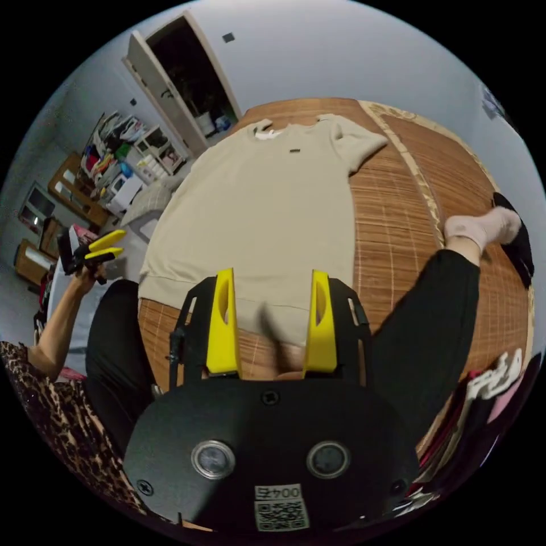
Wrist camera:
**Question:** What's the depth of point 363,287 in this frame? Answer in centimetres. Tell me briefly.
**Answer:** Around 28.7 cm.

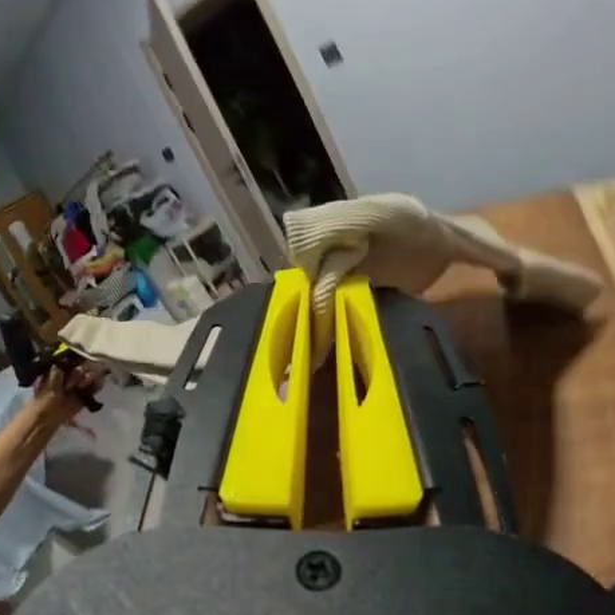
**Question:** What's the depth of point 504,212 in this frame? Answer in centimetres. Tell me briefly.
**Answer:** Around 136.5 cm.

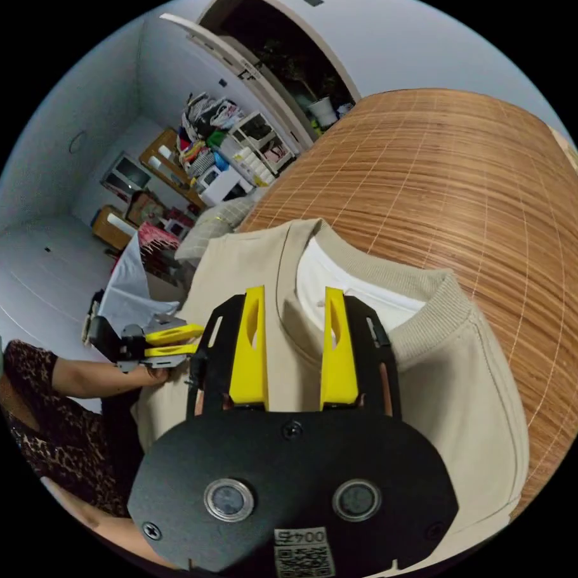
**Question:** What's the depth of point 331,384 in this frame? Answer in centimetres. Tell me briefly.
**Answer:** Around 6.3 cm.

